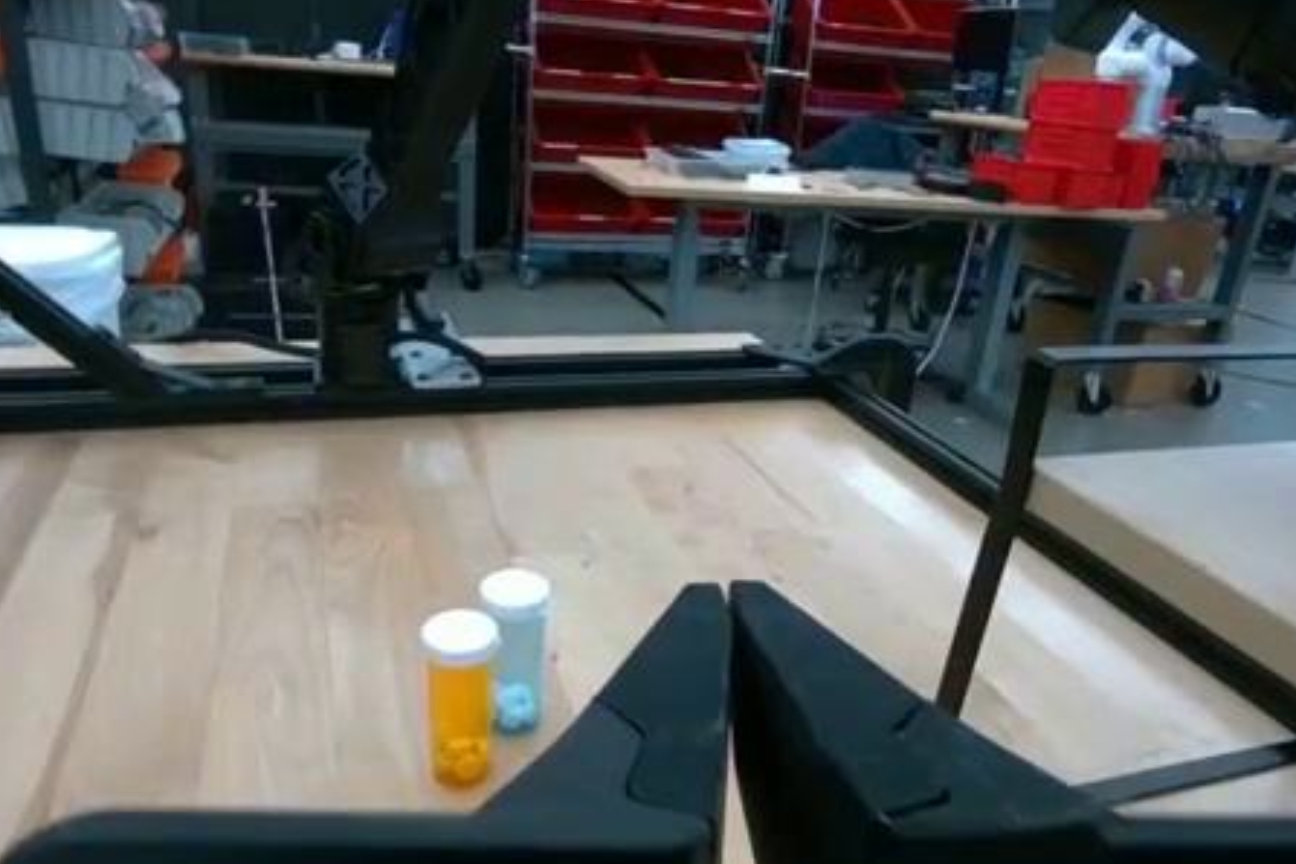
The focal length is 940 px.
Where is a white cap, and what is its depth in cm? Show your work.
Pixel: (462, 630)
Opposite edges: (424, 637), (497, 637)
Apparent span = 497 − 424 = 73 px
Real span ≈ 2.4 cm
Depth = focal length × real span / apparent span = 940 × 2.4 / 73 = 30.9 cm
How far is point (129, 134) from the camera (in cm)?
233.9
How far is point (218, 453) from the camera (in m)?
0.587
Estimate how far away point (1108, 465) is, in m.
0.276
